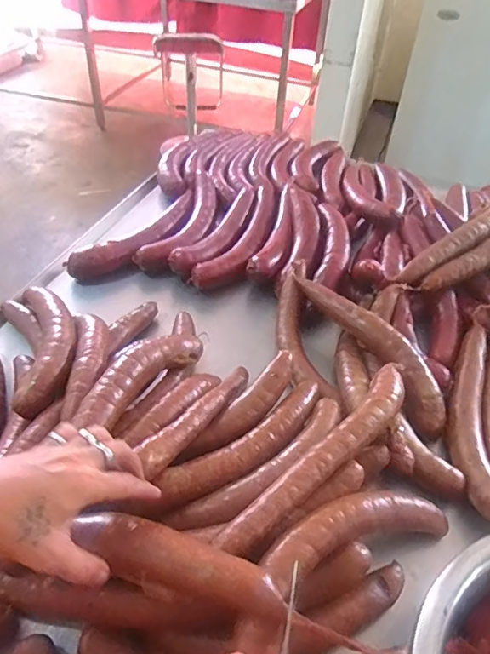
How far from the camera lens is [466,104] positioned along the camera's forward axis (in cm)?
242.7

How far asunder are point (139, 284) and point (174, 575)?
0.530 meters

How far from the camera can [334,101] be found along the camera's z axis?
6.126ft

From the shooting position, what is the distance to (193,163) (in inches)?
39.81

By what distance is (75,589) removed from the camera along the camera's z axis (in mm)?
390

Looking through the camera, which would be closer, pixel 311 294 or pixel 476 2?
pixel 311 294

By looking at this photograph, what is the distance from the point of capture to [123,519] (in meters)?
0.402

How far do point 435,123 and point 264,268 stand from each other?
2227 millimetres

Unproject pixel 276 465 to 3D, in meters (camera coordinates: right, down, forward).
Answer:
(0.031, 0.136, 0.480)

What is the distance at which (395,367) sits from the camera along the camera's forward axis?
1.872 ft

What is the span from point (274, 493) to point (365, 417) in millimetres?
132

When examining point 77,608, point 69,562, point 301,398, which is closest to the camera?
point 69,562

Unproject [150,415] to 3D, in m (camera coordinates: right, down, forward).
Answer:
(-0.098, 0.093, 0.507)

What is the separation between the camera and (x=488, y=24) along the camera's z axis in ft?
7.165

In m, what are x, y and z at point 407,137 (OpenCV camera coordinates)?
(0.868, -1.009, 2.593)

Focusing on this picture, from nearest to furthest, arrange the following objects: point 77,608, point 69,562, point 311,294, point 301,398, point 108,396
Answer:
point 69,562
point 77,608
point 108,396
point 301,398
point 311,294

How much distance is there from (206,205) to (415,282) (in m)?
0.404

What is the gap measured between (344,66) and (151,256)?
1407mm

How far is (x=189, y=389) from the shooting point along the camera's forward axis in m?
0.547

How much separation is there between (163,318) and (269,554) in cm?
40.7

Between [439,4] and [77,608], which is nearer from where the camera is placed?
[77,608]

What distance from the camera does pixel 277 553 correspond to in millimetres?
405

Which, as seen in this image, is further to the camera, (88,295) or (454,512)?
(88,295)
